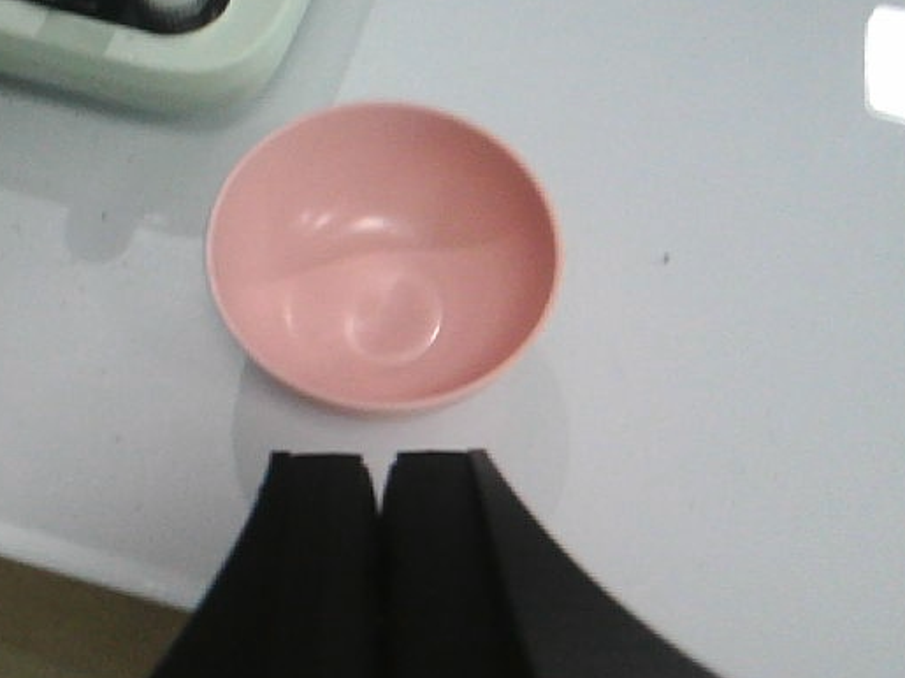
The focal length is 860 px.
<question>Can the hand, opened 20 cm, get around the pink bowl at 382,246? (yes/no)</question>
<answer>yes</answer>
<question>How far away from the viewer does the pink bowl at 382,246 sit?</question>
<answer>38.5 cm</answer>
